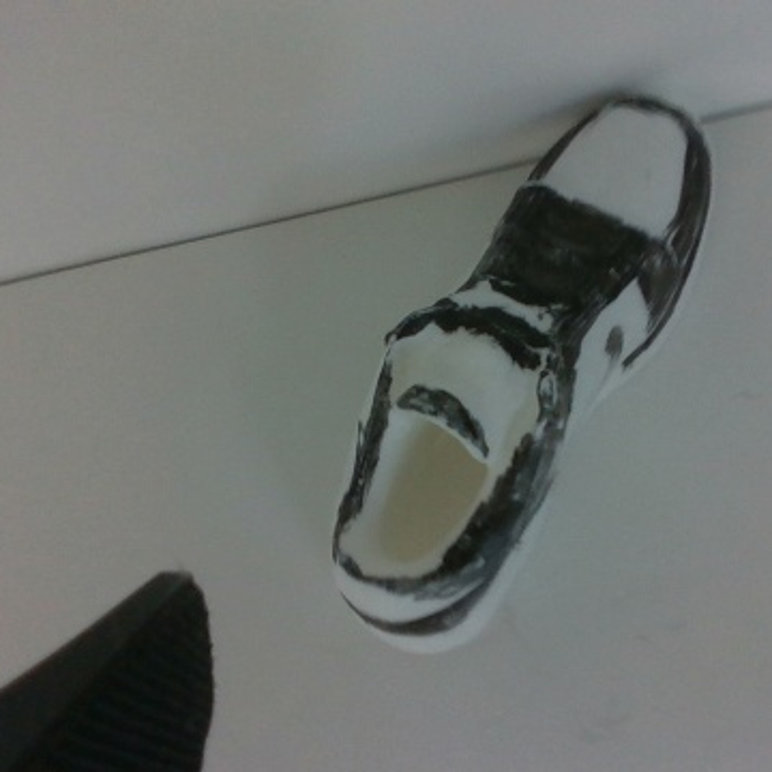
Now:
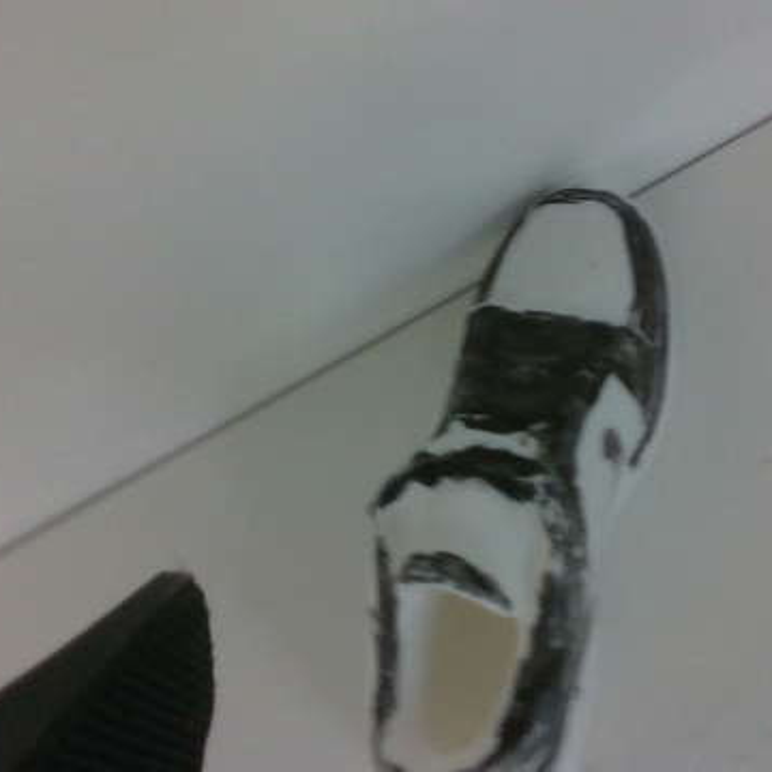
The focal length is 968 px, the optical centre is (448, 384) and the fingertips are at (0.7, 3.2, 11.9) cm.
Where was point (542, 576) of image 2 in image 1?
[522, 436]
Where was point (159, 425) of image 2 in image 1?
[199, 207]
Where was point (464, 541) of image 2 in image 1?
[464, 387]
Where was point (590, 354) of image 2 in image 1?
[621, 256]
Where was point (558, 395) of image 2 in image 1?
[582, 284]
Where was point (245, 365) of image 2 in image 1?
[296, 174]
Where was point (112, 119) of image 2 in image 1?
out of view
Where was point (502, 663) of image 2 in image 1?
[465, 500]
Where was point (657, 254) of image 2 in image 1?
[709, 182]
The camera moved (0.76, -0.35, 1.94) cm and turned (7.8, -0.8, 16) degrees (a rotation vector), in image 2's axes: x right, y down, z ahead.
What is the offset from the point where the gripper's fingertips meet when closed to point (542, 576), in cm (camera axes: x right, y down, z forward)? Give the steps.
Same point in image 1: (522, 436)
Lens distortion: small
With the camera's turn undone = (522, 436) rotated by (-7.8, 0.8, -16) degrees = (567, 543)
Parallax in y = 543 - 576 = -33 px
Pixels from centre = 543 - 384 = 159 px
Depth = (focal length * move down - pixels from centre * move ahead) / parallax = (968 * (-0.35) - 159 * 1.94) / (-33) = (-338.8 - 308.46) / (-33) = -647.26 / (-33) = 19.6 cm
Right of the camera = (x - centre x) * depth / focal length = (542 - 448) * 19.6 / 968 = 1.9 cm
Down from the camera = (y - centre y) * depth / focal length = (576 - 384) * 19.6 / 968 = 3.9 cm
From the fingertips = (right, down, depth) - fingertips = (1.9, 3.9, 19.6) - (0.7, 3.2, 11.9) = (1.2, 0.7, 7.7) cm
Between the fingers? no
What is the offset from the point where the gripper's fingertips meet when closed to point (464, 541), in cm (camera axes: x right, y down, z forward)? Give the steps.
Same point in image 1: (464, 387)
Lens distortion: small
With the camera's turn undone = (464, 387) rotated by (-7.8, 0.8, -16) degrees = (496, 511)
Parallax in x = 496 - 464 = 32 px
Pixels from centre = 496 - 448 = 48 px
Depth = (focal length * move right - pixels from centre * move ahead) / parallax = (968 * 0.76 - 48 * 1.94) / 32 = (735.68 - 93.12) / 32 = 642.56 / 32 = 20.1 cm
Right of the camera = (x - centre x) * depth / focal length = (464 - 448) * 20.1 / 968 = 0.3 cm
Down from the camera = (y - centre y) * depth / focal length = (541 - 384) * 20.1 / 968 = 3.3 cm
From the fingertips = (right, down, depth) - fingertips = (0.3, 3.3, 20.1) - (0.7, 3.2, 11.9) = (-0.4, 0.1, 8.2) cm
Between the fingers? no
